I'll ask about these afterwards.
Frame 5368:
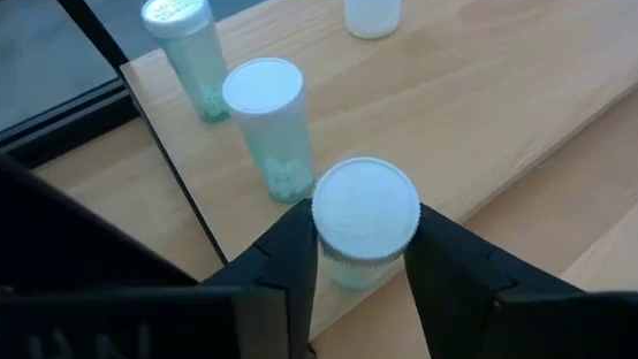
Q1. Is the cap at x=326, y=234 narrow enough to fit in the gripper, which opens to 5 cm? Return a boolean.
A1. True

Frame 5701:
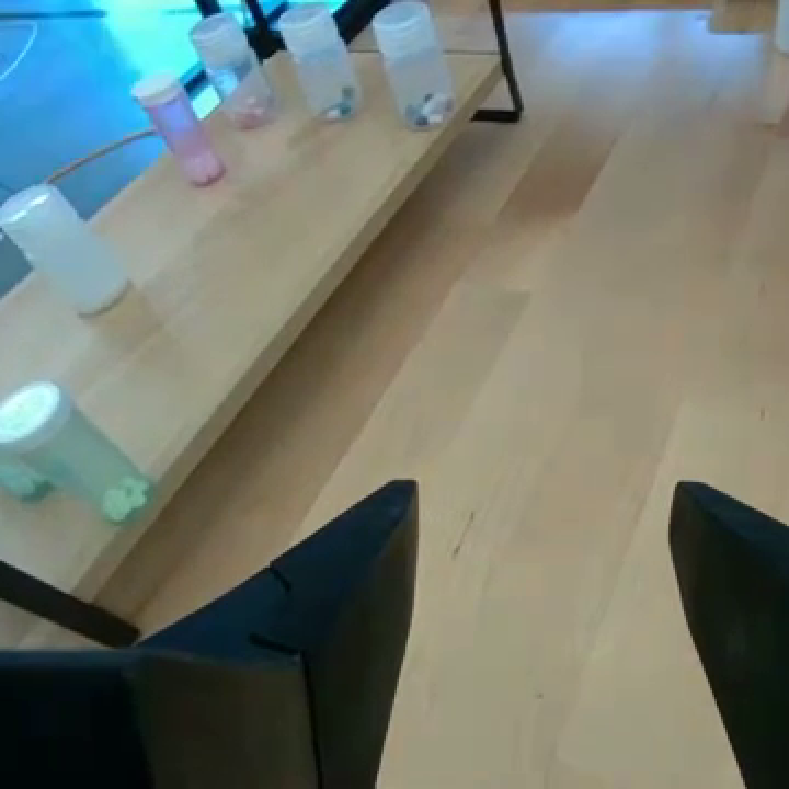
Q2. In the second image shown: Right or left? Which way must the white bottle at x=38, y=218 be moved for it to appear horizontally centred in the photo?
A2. Right

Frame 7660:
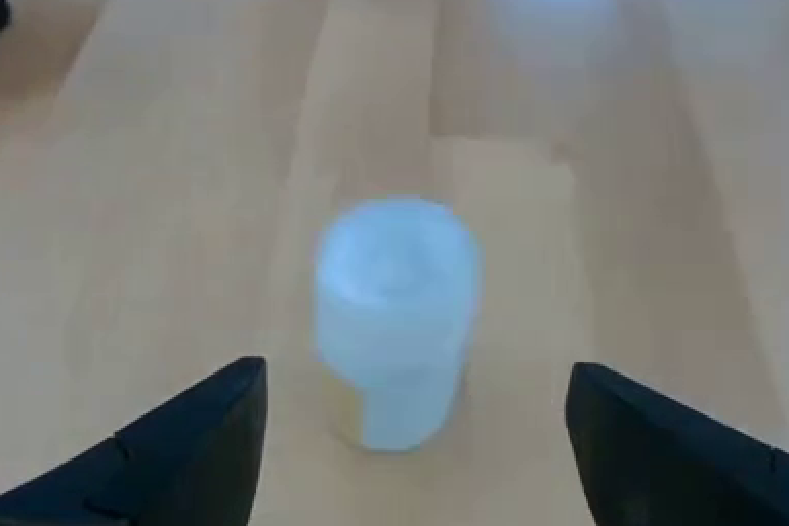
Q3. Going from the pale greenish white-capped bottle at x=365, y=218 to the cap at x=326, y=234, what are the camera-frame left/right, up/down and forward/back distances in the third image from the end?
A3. 0.9 cm left / 0.4 cm down / 0.1 cm back

